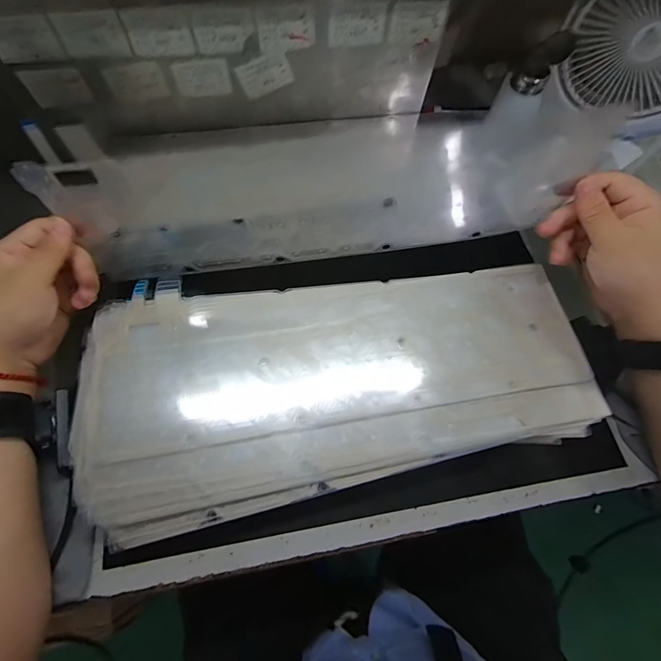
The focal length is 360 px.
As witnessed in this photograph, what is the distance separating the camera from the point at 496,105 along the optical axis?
476 mm

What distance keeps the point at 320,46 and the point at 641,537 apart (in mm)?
711

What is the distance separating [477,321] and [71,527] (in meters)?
0.399

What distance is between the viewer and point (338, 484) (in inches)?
11.66

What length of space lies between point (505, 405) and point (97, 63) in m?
0.524

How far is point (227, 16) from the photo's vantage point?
1.159 feet

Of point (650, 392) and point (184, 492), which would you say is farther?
point (650, 392)

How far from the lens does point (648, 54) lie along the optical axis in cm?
42.4

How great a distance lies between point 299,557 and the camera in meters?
0.309

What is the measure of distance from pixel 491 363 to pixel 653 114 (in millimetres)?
436

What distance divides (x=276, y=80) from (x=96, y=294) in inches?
12.01

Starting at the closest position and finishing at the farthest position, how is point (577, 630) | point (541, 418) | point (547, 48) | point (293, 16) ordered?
1. point (541, 418)
2. point (293, 16)
3. point (547, 48)
4. point (577, 630)

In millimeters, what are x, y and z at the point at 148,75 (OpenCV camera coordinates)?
(-196, -276, 389)

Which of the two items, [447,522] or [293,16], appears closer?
[447,522]

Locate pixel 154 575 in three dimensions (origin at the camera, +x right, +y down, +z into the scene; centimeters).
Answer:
(-14.6, 20.3, 30.1)

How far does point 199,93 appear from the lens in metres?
0.413

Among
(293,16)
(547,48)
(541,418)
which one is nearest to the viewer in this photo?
(541,418)

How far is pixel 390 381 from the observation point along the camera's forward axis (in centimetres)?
31.4

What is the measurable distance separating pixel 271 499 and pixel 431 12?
1.629ft

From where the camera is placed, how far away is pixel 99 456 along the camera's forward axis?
287mm

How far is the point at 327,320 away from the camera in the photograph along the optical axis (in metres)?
0.338

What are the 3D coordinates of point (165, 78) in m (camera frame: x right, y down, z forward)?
(-0.180, -0.275, 0.394)

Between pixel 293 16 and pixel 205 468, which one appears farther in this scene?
pixel 293 16
